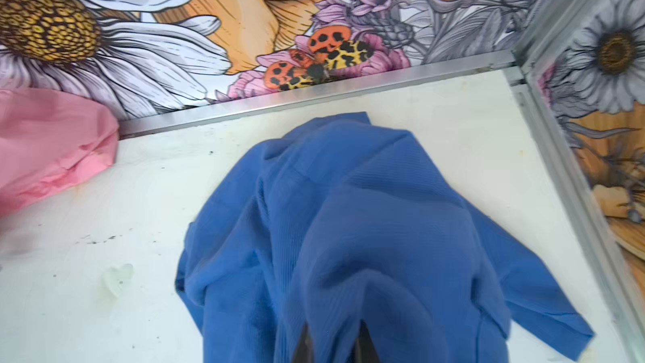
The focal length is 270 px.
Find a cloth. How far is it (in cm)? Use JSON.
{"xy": [36, 140], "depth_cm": 27.6}
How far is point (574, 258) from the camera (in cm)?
29.2
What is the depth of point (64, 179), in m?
0.344
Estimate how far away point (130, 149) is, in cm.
36.2
